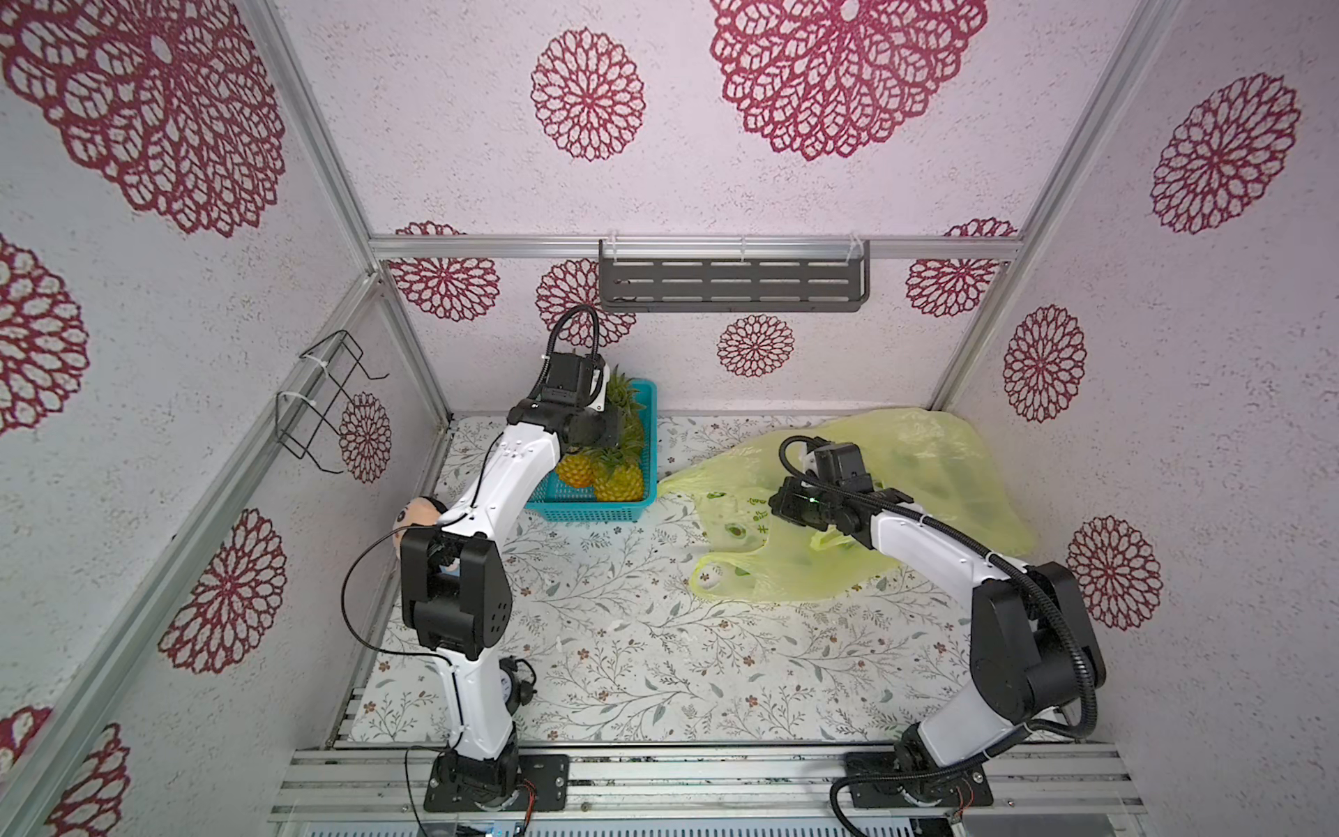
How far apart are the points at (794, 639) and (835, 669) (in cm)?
7.8
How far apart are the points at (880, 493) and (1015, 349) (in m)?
0.578
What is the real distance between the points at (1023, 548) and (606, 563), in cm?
78.9
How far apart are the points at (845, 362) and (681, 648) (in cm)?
73.0
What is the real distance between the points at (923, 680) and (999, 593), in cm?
47.0
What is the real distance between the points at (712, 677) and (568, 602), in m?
0.286
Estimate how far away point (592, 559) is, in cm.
99.5
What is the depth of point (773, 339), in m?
1.137
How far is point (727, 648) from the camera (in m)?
0.886
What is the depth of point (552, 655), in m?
0.879
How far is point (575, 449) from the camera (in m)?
0.844
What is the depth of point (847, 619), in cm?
92.2
